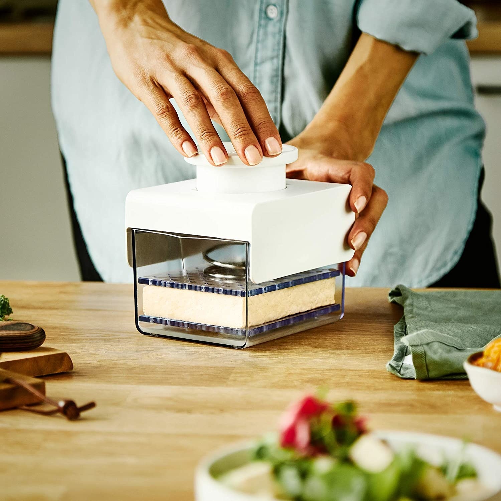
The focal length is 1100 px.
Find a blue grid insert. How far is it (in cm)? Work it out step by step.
Position in the image: (235, 285)
Edge pixels: (139, 282), (340, 272)
Apparent size = √((340 - 139)² + (282 - 272)²) = 201 px
Real size ≈ 15.3 cm
Distance from the camera = focal length × real size / apparent size = 1100 × 15.3 / 201 = 83.7 cm
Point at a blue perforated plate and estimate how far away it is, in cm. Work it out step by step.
Position in the image: (243, 331)
Edge pixels: (139, 320), (339, 308)
Apparent size = √((339 - 139)² + (320 - 308)²) = 200 px
Real size ≈ 15.3 cm
Distance from the camera = focal length × real size / apparent size = 1100 × 15.3 / 200 = 84.2 cm
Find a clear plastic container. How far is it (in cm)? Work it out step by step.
Position in the image: (224, 292)
Edge pixels: (134, 278), (343, 310)
Apparent size = √((343 - 134)² + (310 - 278)²) = 211 px
Real size ≈ 16.1 cm
Distance from the camera = focal length × real size / apparent size = 1100 × 16.1 / 211 = 83.9 cm
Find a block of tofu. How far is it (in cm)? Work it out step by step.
Position in the image: (235, 304)
Edge pixels: (144, 307), (333, 300)
Apparent size = √((333 - 144)² + (307 - 300)²) = 189 px
Real size ≈ 14.4 cm
Distance from the camera = focal length × real size / apparent size = 1100 × 14.4 / 189 = 83.8 cm
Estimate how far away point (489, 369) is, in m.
0.69
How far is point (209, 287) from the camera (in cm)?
81.7
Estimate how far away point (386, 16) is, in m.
1.07
